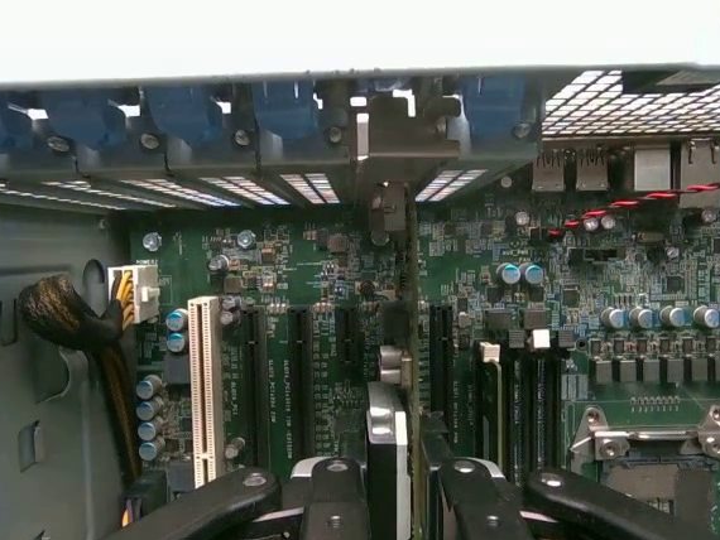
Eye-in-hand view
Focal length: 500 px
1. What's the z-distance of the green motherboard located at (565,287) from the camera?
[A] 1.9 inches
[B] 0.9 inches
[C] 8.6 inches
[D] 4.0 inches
C
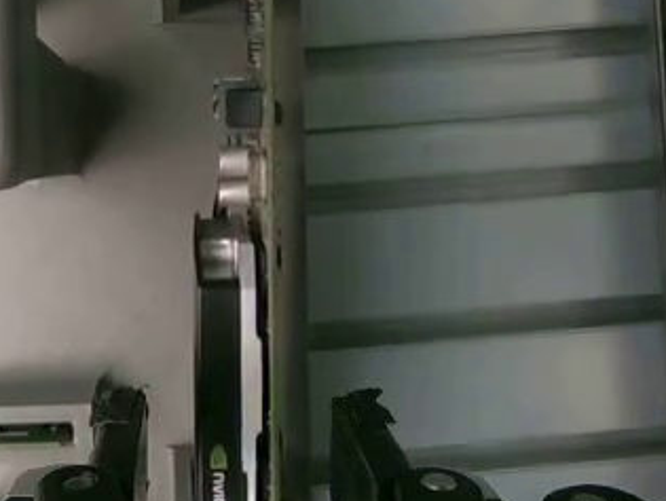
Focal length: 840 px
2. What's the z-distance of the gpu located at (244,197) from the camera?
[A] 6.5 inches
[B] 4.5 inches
A
